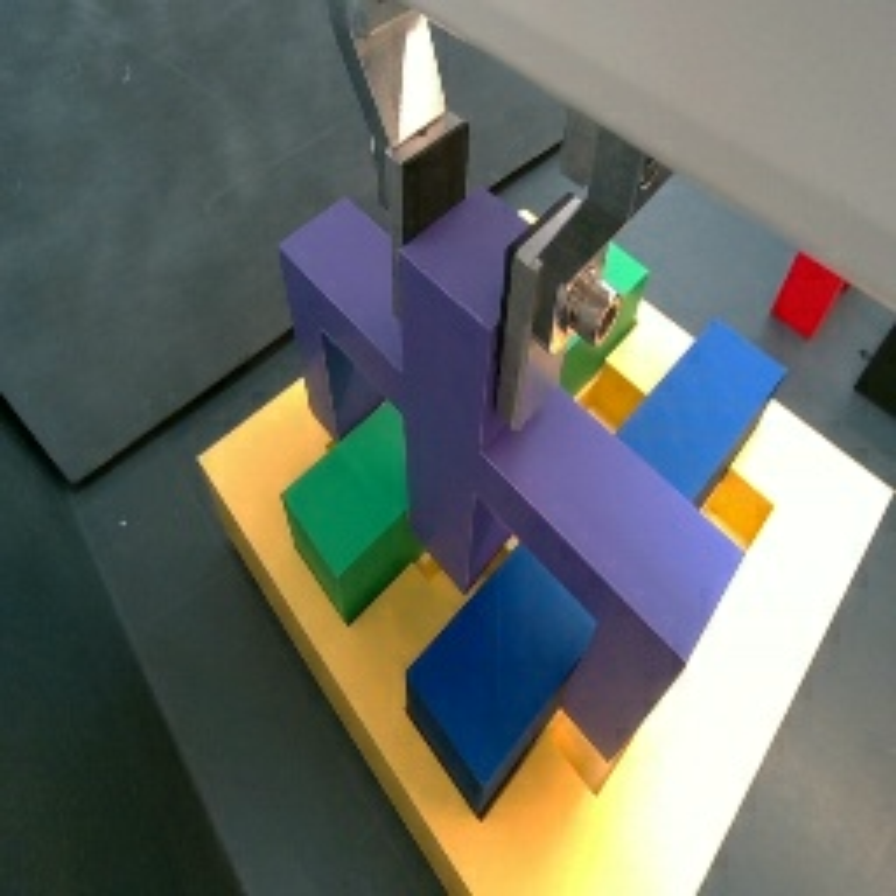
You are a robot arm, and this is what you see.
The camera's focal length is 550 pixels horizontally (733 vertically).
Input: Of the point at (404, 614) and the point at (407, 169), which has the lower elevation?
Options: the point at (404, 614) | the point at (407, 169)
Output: the point at (404, 614)
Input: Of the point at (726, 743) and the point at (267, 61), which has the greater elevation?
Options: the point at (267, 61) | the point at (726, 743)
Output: the point at (267, 61)
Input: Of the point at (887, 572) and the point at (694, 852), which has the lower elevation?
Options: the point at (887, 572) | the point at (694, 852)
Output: the point at (887, 572)
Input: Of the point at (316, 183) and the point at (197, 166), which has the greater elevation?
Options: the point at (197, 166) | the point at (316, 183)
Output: the point at (197, 166)
